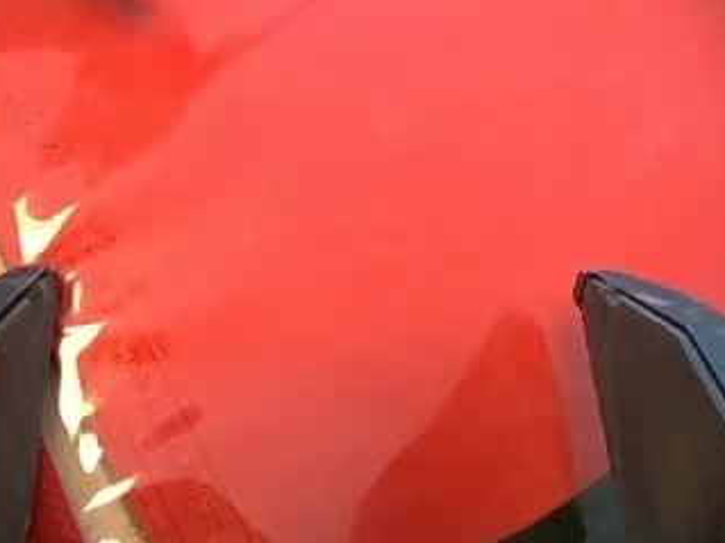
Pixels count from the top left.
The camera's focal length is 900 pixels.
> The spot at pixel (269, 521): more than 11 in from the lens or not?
No
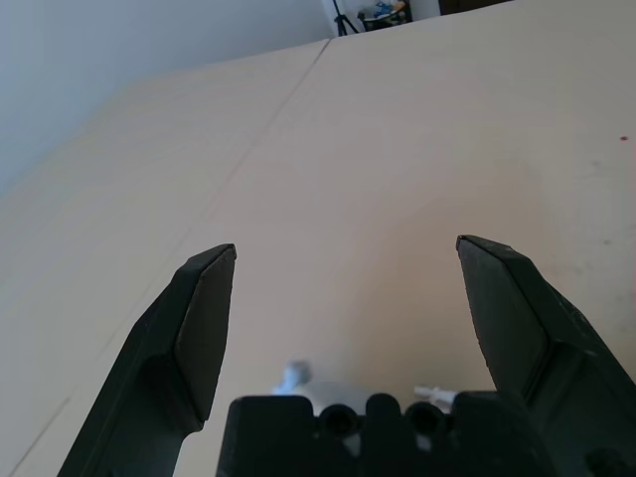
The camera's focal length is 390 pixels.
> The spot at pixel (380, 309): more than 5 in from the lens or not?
Yes
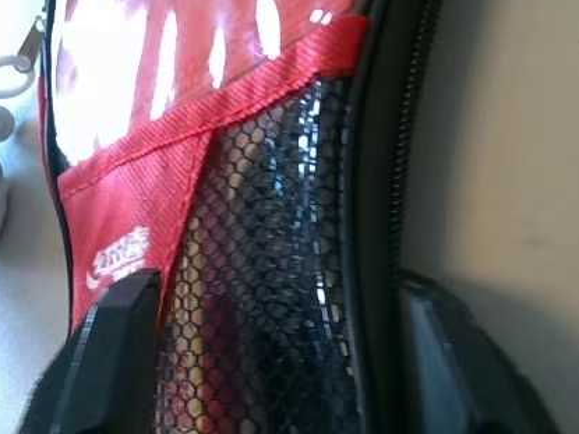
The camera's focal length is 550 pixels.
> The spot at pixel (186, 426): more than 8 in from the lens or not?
No
